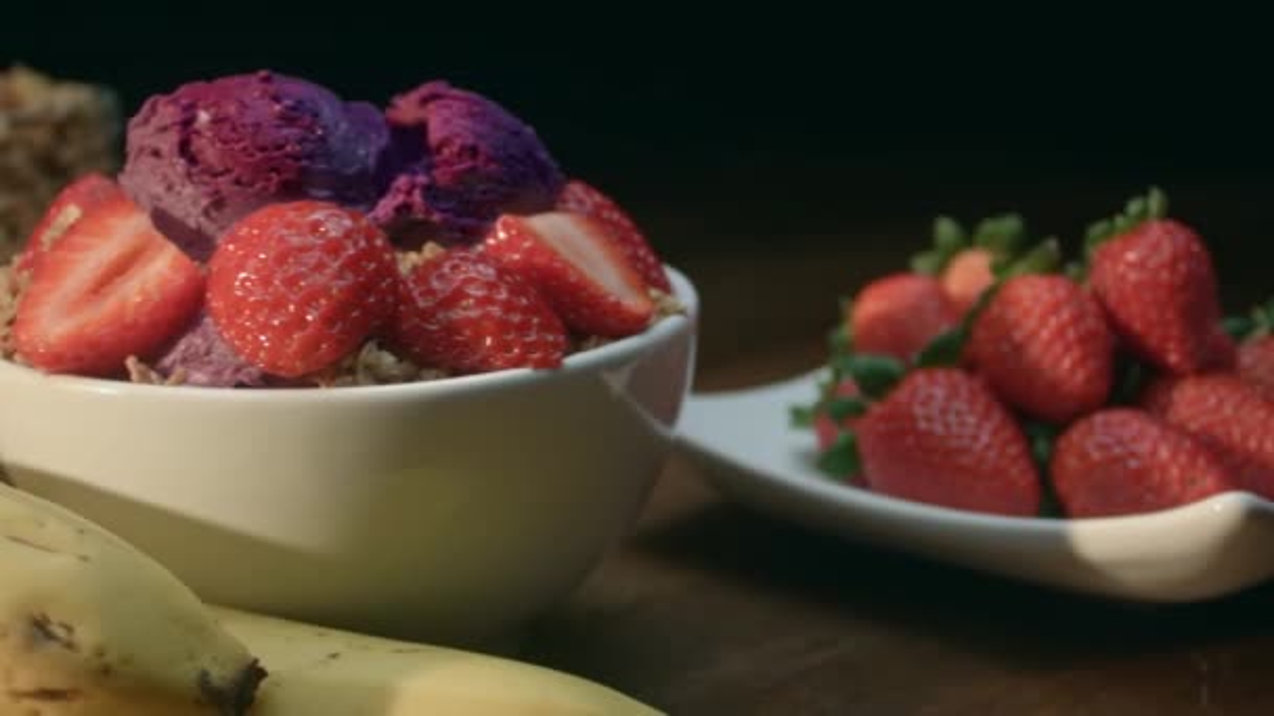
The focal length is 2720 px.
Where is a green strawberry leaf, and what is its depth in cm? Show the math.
Pixel: (1126, 218)
Opposite edges: (1084, 245), (1166, 195)
Apparent size = sqrt((1166 - 1084)**2 + (245 - 195)**2) = 96 px
Physical size ~ 2.2 cm
Depth = focal length * physical size / apparent size = 2720 * 2.2 / 96 = 62.3 cm
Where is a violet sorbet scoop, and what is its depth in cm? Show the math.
Pixel: (248, 153)
Opposite edges: (120, 174), (388, 132)
Apparent size = sqrt((388 - 120)**2 + (174 - 132)**2) = 271 px
Physical size ~ 5.3 cm
Depth = focal length * physical size / apparent size = 2720 * 5.3 / 271 = 53.2 cm
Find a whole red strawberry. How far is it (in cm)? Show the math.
Pixel: (300, 285)
Opposite edges: (210, 315), (392, 256)
Apparent size = sqrt((392 - 210)**2 + (315 - 256)**2) = 191 px
Physical size ~ 3.5 cm
Depth = focal length * physical size / apparent size = 2720 * 3.5 / 191 = 49.8 cm
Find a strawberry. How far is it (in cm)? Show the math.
Pixel: (105, 294)
Opposite edges: (22, 356), (170, 243)
Apparent size = sqrt((170 - 22)**2 + (356 - 243)**2) = 186 px
Physical size ~ 3.5 cm
Depth = focal length * physical size / apparent size = 2720 * 3.5 / 186 = 51.2 cm
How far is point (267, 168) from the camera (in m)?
0.523
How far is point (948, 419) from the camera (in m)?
0.601
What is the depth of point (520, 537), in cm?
51.6
